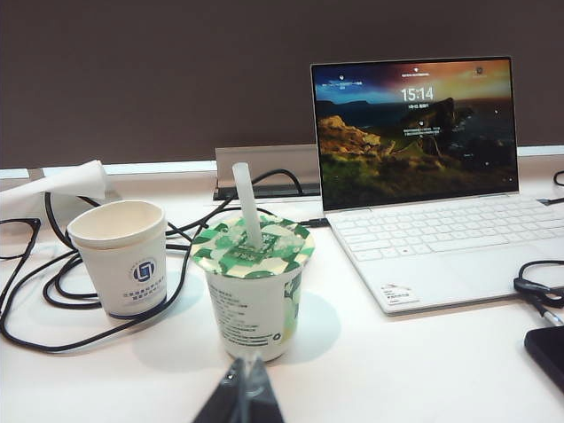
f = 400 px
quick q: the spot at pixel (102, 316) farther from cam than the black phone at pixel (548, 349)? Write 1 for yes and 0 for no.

1

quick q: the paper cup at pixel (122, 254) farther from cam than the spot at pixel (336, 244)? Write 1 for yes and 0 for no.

0

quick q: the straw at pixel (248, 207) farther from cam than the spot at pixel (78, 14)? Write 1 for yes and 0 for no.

0

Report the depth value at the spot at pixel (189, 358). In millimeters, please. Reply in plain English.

In camera coordinates, the spot at pixel (189, 358) has a depth of 325mm.

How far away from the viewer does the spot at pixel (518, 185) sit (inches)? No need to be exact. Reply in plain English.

The depth of the spot at pixel (518, 185) is 23in.

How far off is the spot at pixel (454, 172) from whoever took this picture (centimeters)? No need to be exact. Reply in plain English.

The range from the camera to the spot at pixel (454, 172) is 57cm.

